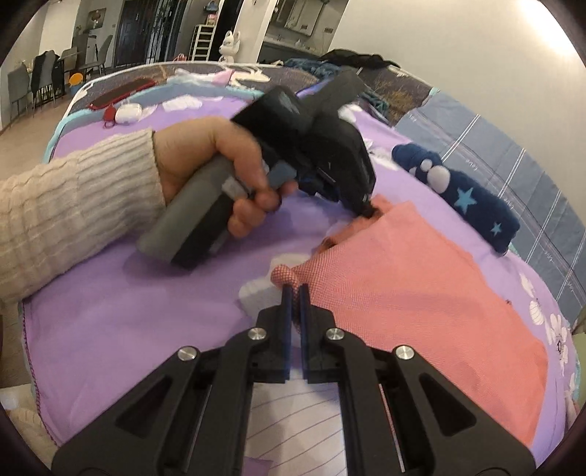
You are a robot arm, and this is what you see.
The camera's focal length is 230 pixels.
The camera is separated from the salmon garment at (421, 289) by 166 millimetres.
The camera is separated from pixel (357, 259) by 164 millimetres.
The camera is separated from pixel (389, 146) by 599 millimetres.
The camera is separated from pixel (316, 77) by 891 millimetres.
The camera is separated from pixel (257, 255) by 168 millimetres.
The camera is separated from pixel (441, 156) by 783 millimetres.
